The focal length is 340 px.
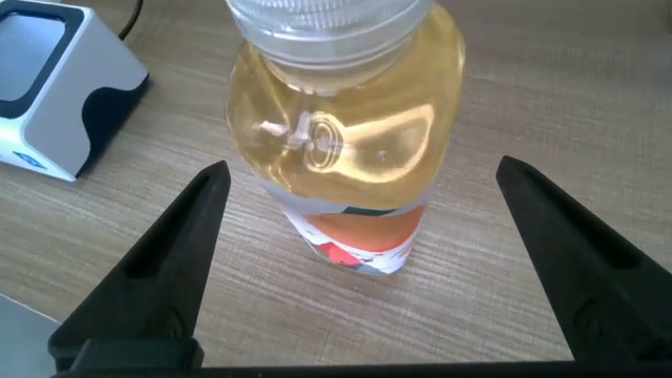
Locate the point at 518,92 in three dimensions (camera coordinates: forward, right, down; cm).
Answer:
(24.9, 13.2, -7.1)

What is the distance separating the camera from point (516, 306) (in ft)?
0.61

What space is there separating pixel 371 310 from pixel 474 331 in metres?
0.06

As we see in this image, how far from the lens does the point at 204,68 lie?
0.982ft

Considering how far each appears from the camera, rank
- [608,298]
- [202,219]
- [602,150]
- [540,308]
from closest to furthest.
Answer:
[608,298], [202,219], [540,308], [602,150]

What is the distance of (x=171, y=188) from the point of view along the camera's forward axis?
0.25m

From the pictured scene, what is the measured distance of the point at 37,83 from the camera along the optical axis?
0.22 metres

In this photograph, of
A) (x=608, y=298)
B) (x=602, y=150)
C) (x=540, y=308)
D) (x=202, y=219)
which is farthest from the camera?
(x=602, y=150)

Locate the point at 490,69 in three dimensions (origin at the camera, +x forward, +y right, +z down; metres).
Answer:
(0.262, 0.118, -0.092)

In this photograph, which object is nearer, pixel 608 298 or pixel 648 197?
pixel 608 298

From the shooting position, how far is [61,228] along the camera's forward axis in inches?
9.52

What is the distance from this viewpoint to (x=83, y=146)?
0.25m

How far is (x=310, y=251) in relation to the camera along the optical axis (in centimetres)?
21.4

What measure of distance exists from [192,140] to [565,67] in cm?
28.4

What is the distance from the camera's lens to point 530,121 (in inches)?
9.33

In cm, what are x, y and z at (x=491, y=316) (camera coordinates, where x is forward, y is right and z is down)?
(18.6, 8.4, 6.8)

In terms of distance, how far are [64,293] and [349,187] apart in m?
0.23

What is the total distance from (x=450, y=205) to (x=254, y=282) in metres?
0.13

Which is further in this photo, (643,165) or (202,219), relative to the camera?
(643,165)

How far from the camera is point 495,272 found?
0.20m

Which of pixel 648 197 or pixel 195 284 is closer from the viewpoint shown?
pixel 195 284

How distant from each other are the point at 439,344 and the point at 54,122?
27.7cm

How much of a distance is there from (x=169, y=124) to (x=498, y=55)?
26.4cm
